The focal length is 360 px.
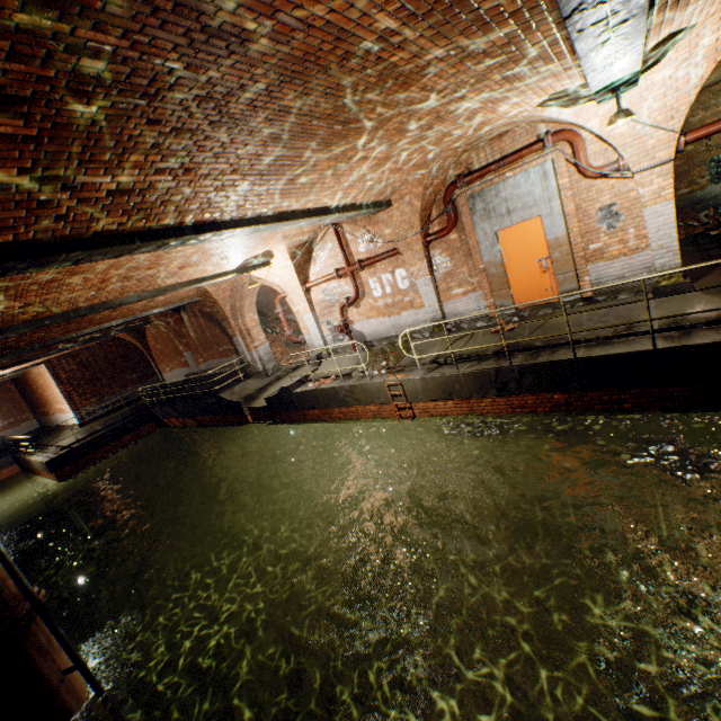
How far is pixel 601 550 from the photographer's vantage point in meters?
8.13

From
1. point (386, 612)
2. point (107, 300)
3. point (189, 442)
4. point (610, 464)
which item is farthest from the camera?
point (189, 442)

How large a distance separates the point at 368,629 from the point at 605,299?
9.96 metres

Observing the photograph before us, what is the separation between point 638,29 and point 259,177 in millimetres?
4324

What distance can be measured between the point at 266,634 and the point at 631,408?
35.3 feet

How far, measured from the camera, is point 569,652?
7.09 metres

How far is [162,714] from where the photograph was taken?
8.82 m

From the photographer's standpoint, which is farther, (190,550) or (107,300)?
(190,550)

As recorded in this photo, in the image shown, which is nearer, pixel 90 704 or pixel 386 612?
pixel 90 704

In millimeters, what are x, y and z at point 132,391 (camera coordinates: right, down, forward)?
(-12567, 1707, 19859)

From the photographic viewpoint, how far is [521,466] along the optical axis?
8.87m

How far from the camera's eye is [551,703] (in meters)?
6.59

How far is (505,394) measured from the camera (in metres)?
8.28

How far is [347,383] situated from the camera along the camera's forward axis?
1123 cm

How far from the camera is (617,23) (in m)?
3.20

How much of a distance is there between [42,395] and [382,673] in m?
24.8

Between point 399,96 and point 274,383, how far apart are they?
524 inches

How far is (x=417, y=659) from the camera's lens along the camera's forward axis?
7.96 metres

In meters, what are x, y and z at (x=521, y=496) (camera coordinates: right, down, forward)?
(4.09, 3.46, 9.20)

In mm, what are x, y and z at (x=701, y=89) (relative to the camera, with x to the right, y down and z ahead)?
(11787, -9371, 12469)

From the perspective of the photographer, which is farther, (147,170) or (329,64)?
(147,170)

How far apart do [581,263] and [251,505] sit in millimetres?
15260

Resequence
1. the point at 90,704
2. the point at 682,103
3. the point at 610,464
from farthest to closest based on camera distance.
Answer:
the point at 610,464 > the point at 682,103 > the point at 90,704
